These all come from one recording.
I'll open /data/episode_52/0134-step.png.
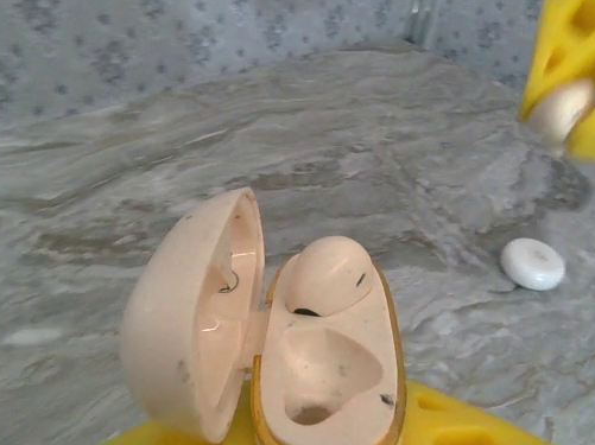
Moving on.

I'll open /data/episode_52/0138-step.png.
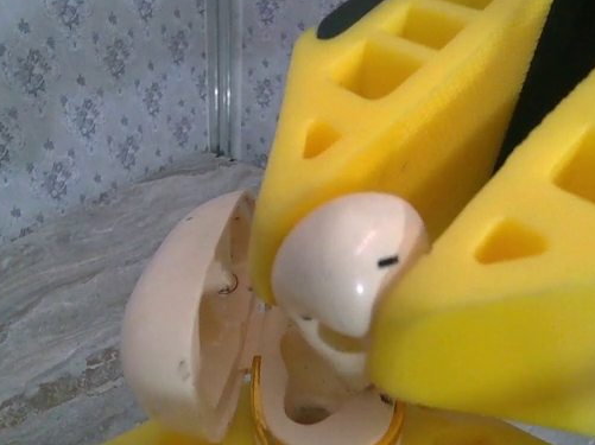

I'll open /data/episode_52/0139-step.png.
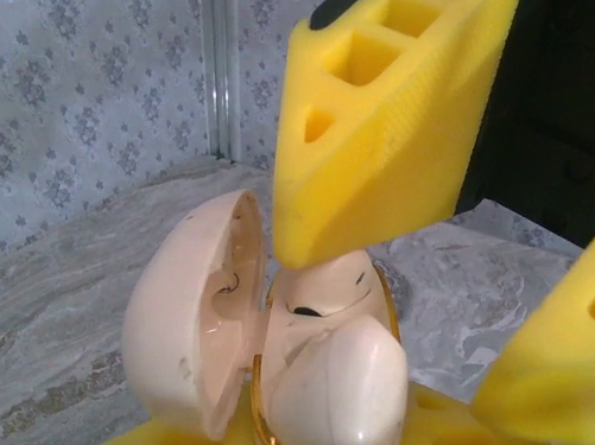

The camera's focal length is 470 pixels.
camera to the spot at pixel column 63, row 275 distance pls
It's roughly 50.0 centimetres from the lens.
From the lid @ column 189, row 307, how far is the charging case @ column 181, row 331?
About 0.3 centimetres.
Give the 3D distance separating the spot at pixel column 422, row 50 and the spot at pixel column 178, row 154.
Roughly 74.5 centimetres in a straight line.
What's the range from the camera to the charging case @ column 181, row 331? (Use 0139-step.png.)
I'd say 5.4 centimetres.
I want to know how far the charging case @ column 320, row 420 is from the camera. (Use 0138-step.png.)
Depth: 6.4 centimetres.
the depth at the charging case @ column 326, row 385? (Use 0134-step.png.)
Maybe 7.0 centimetres.
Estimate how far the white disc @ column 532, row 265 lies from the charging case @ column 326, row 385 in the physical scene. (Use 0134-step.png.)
Looks like 33.9 centimetres.
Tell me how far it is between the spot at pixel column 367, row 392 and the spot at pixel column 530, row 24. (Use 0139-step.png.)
Straight line: 7.9 centimetres.
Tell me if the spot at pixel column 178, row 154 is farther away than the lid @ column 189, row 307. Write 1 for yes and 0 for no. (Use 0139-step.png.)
1
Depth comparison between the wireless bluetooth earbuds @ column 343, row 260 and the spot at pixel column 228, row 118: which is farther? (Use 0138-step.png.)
It's the spot at pixel column 228, row 118.
